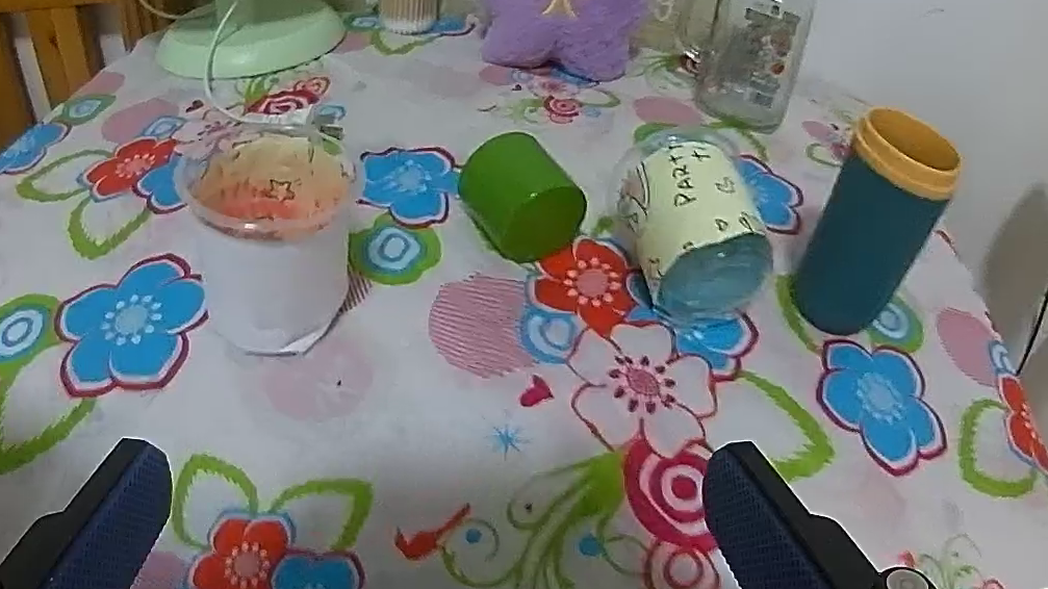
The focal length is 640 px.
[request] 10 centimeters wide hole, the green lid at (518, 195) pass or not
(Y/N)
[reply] Y
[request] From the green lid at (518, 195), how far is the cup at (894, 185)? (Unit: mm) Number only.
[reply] 175
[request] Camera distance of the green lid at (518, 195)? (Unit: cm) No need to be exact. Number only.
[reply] 29
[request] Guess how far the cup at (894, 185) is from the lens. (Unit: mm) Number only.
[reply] 225
